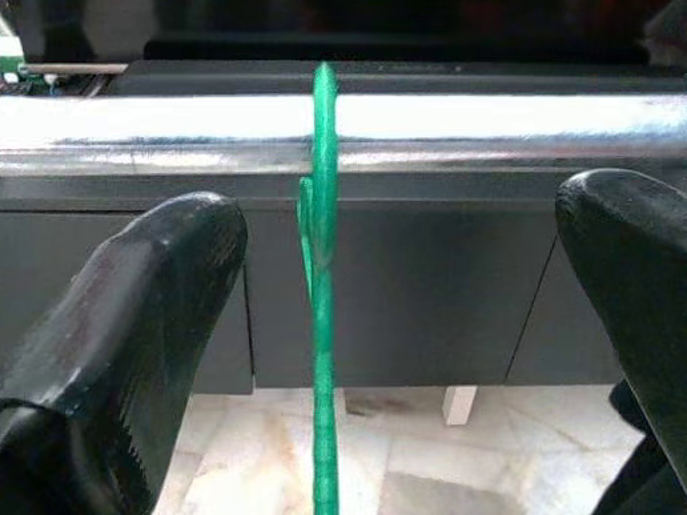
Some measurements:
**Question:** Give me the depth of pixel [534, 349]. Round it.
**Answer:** roughly 81 cm

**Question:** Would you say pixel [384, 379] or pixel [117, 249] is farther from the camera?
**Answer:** pixel [384, 379]

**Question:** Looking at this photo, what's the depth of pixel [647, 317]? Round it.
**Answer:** roughly 8 cm

